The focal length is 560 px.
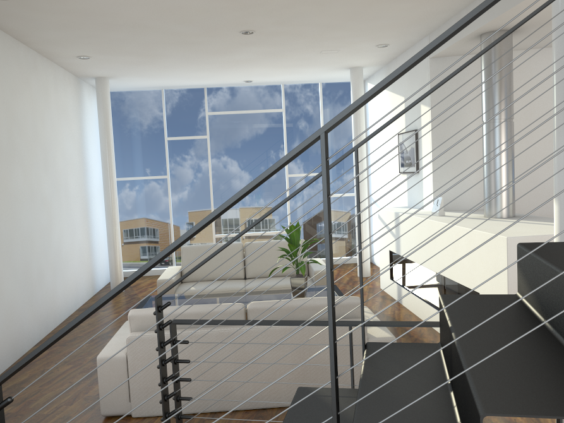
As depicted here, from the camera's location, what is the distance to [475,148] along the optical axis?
498 centimetres

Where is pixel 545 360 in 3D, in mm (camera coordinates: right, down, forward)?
(563, 318, 1206)

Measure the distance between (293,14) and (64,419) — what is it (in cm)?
307

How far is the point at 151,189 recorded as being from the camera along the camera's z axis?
7.29 meters

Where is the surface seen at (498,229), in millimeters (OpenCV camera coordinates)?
(1328, 111, 3472)

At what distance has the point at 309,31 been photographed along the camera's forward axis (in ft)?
15.2

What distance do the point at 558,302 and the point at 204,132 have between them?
6.31m

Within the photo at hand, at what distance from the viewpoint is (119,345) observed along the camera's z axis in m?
3.08

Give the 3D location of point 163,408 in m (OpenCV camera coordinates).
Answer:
(-0.44, 0.72, 2.04)

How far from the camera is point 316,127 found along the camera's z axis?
24.4 feet

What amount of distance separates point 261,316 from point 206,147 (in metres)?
4.60

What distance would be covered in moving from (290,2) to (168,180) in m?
3.93

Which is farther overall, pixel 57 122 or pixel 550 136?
pixel 57 122

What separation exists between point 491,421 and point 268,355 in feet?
3.77

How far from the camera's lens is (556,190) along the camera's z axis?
2.44 m

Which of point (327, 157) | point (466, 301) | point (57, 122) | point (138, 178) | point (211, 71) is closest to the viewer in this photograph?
point (327, 157)

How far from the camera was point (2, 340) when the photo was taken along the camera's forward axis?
3.78 meters

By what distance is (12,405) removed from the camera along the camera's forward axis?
10.4 feet

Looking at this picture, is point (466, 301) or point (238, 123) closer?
point (466, 301)

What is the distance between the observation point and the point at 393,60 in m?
6.08

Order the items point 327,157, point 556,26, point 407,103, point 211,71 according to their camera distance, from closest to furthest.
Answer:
point 327,157, point 556,26, point 407,103, point 211,71

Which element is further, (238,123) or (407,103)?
(238,123)

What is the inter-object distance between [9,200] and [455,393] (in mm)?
3638
